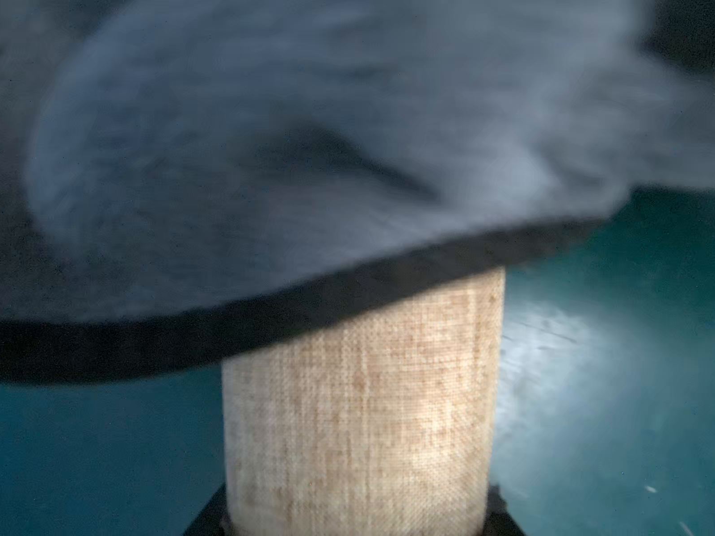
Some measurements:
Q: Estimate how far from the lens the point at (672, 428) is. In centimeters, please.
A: 9.5
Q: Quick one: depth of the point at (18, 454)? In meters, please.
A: 0.109
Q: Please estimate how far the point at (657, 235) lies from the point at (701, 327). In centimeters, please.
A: 3.0
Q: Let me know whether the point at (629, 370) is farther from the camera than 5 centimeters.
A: yep
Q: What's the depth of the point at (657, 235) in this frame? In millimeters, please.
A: 96
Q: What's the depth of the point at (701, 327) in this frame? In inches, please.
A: 3.8
